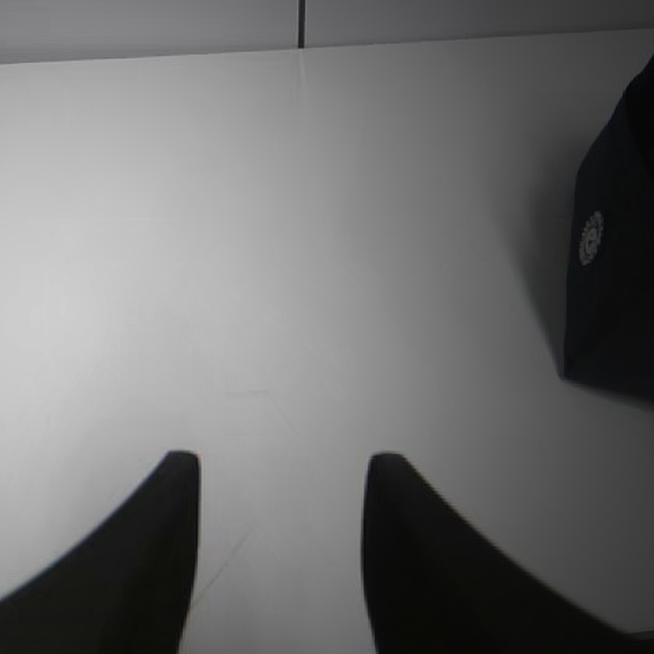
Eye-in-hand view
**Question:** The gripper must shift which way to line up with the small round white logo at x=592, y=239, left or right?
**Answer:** Right

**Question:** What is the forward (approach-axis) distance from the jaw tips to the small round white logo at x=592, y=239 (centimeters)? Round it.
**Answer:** 31 cm

